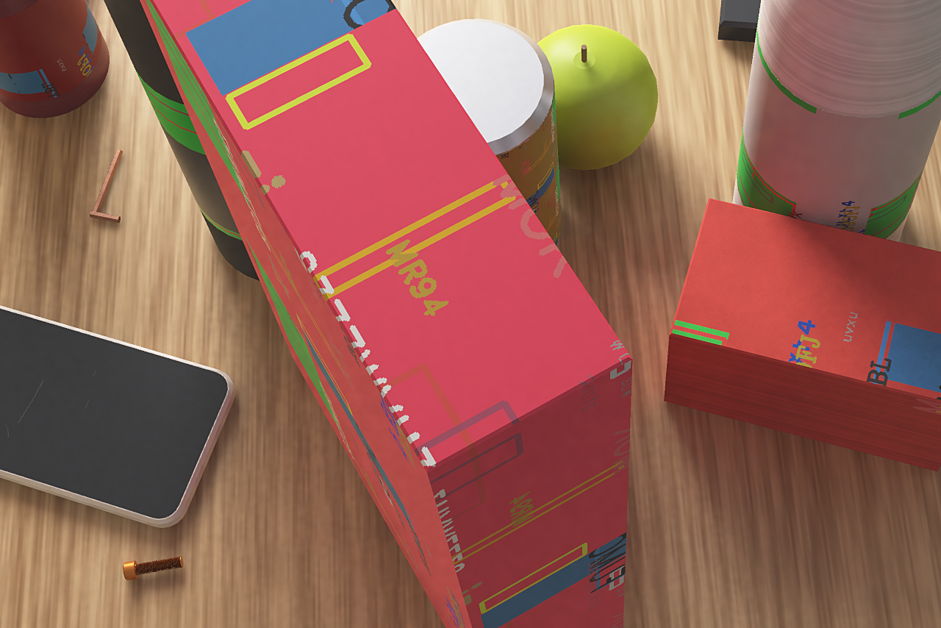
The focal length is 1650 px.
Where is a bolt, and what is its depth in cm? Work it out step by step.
Location: (149, 567)
Edges: (123, 571), (182, 561)
Apparent size = sqrt((182 - 123)^2 + (571 - 561)^2) = 60 px
Actual size ≈ 2.5 cm
Depth = focal length * actual size / apparent size = 1650 * 2.5 / 60 = 68.8 cm
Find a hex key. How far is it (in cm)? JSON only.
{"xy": [104, 191], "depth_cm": 78.1}
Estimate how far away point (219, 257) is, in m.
0.764
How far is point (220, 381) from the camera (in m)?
0.728
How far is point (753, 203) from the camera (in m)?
0.695
